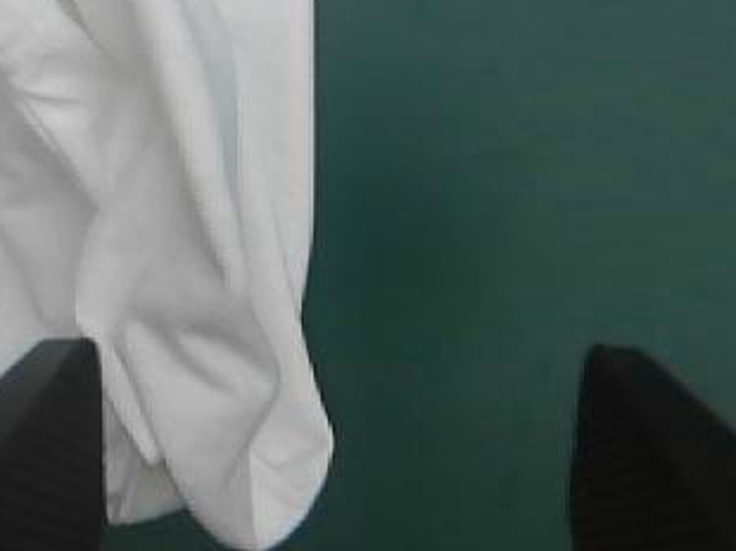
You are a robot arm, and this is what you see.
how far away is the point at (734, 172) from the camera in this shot 29.8 cm
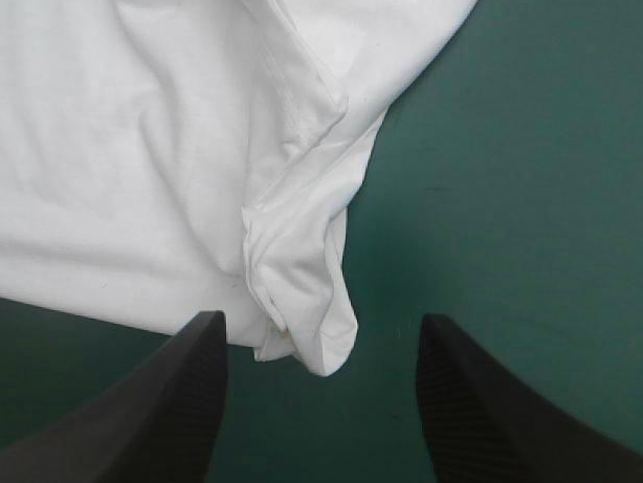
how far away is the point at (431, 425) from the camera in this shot 11.1 cm
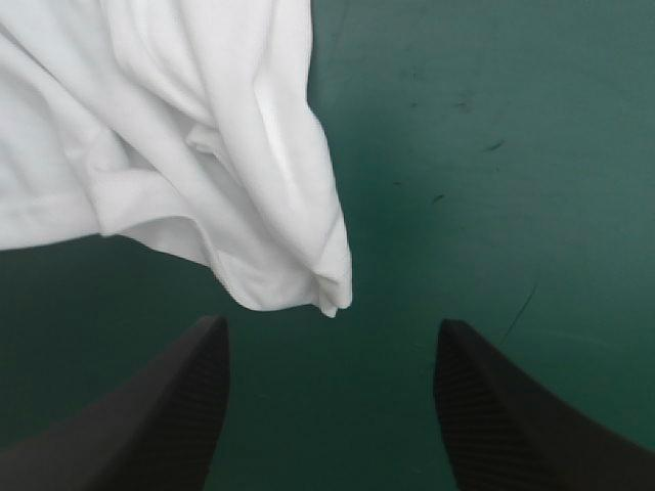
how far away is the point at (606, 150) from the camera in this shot 21.2 cm
